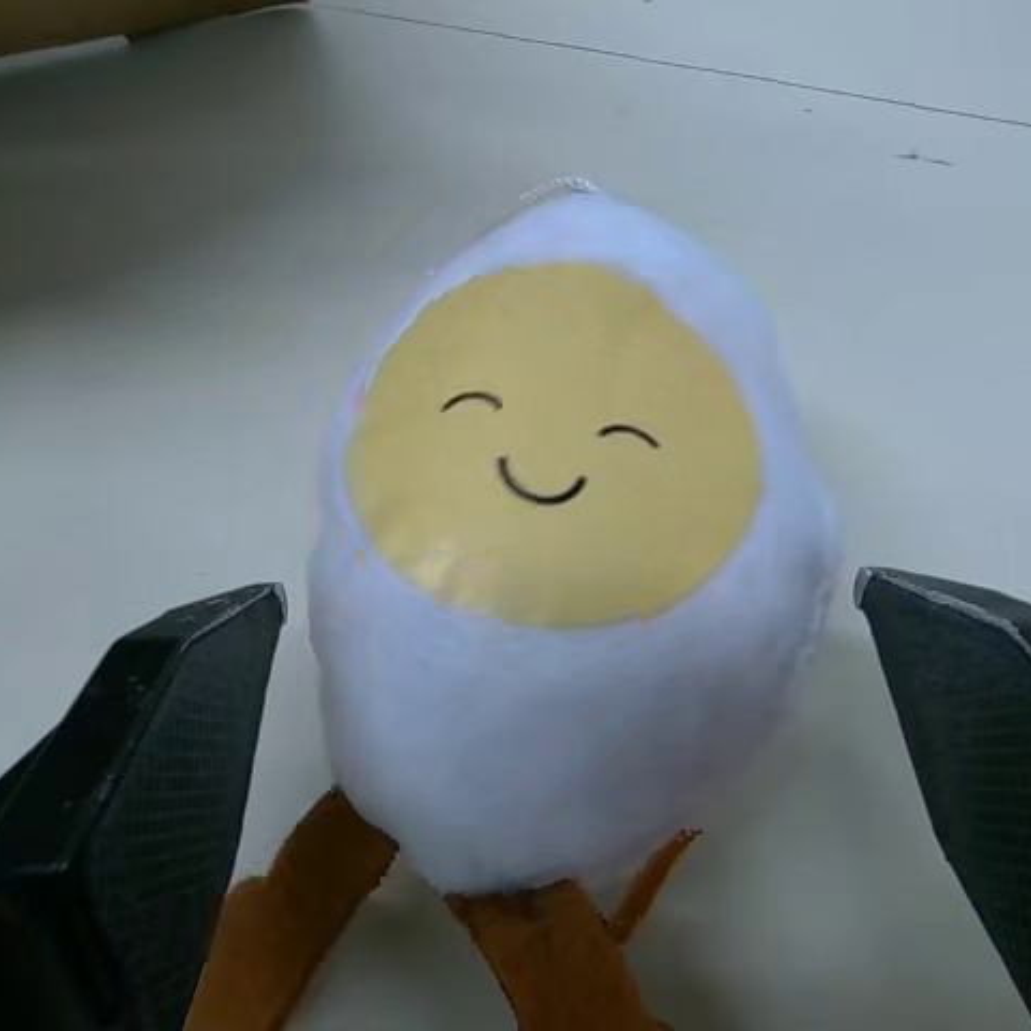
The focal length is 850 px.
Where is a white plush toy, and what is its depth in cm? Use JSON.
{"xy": [576, 557], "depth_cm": 8.6}
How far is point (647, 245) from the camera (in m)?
0.112
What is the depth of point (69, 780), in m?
0.062
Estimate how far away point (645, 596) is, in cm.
8.4
